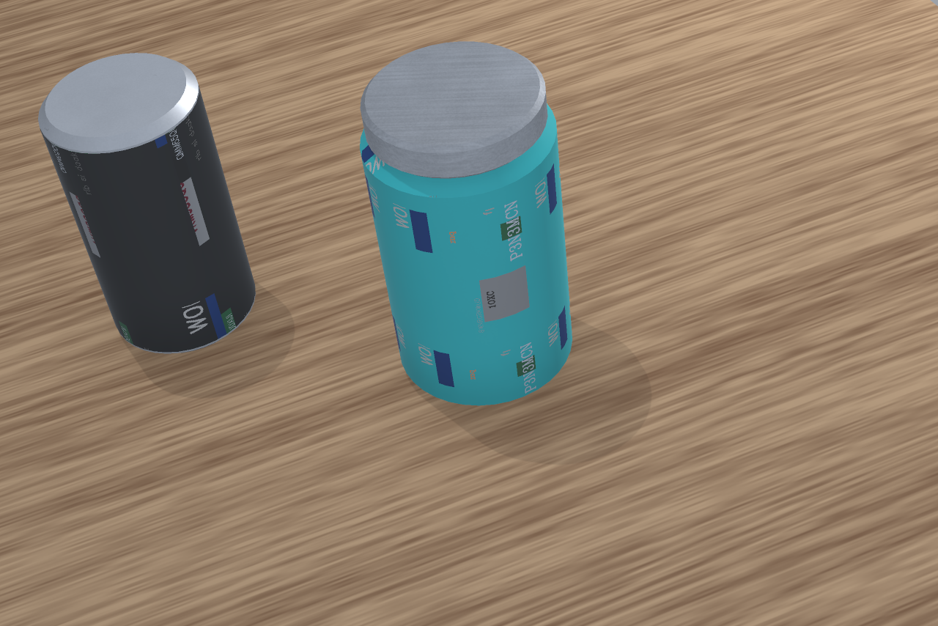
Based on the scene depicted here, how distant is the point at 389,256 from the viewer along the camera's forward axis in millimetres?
560

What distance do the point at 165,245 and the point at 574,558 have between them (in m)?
0.21

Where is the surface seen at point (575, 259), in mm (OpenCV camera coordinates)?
(49, -25, 663)

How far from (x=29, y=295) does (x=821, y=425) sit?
1.223ft

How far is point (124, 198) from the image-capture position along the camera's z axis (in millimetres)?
577

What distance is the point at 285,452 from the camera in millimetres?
596

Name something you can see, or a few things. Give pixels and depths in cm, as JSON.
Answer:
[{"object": "jar", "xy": [469, 220], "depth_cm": 52.5}]

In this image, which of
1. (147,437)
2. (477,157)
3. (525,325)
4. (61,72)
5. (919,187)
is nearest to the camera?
(477,157)

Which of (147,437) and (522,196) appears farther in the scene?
(147,437)

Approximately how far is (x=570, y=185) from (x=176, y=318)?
20.4 cm

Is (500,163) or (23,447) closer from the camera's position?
(500,163)

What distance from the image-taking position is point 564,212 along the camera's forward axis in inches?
27.07

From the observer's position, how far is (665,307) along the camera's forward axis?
634mm

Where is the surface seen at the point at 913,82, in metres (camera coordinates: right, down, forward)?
(0.228, -0.118, 0.733)

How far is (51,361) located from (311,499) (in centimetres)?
15.5

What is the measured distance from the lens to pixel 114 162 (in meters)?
0.56

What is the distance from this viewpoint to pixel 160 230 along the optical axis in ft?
1.94

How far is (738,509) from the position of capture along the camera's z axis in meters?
0.55
